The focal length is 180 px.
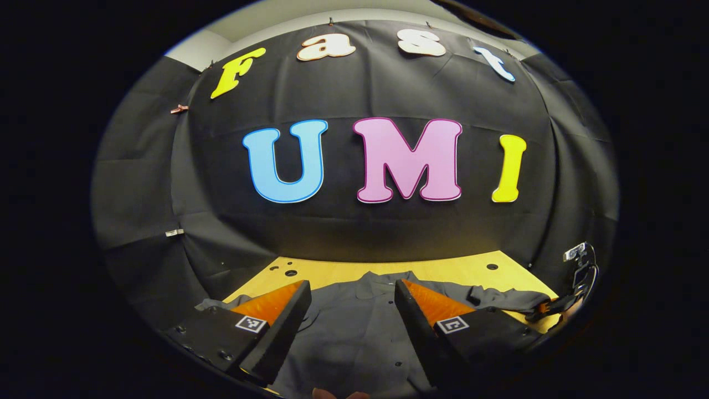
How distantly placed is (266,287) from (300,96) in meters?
0.806

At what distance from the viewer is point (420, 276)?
58.1cm

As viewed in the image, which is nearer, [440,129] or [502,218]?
[440,129]

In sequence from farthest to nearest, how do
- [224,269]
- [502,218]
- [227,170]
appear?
[224,269]
[227,170]
[502,218]

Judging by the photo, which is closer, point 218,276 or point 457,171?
point 457,171

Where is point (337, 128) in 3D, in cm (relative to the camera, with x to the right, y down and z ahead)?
(-5.1, -27.4, 52.4)

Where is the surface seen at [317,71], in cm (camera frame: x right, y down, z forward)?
(-13.2, -54.4, 46.0)

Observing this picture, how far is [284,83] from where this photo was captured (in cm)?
48.1

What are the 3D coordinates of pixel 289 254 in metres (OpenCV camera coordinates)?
(-0.298, 0.266, 0.757)

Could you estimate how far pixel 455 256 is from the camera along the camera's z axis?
0.628 meters

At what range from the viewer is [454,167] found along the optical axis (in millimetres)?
499

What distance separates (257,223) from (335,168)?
1.436ft

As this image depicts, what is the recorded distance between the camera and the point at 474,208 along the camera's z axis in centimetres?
53.8

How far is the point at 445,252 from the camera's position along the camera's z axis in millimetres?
628

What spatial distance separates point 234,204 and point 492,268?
1132 mm

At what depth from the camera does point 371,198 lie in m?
0.577

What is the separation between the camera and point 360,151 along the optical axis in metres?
0.538

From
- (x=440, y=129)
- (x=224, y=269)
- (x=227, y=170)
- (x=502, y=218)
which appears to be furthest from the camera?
(x=224, y=269)

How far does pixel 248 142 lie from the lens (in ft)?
1.815

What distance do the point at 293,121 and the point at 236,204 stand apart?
0.458 meters

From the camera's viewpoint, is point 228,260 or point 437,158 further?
point 228,260

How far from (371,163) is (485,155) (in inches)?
16.10

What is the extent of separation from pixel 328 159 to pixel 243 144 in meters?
0.354
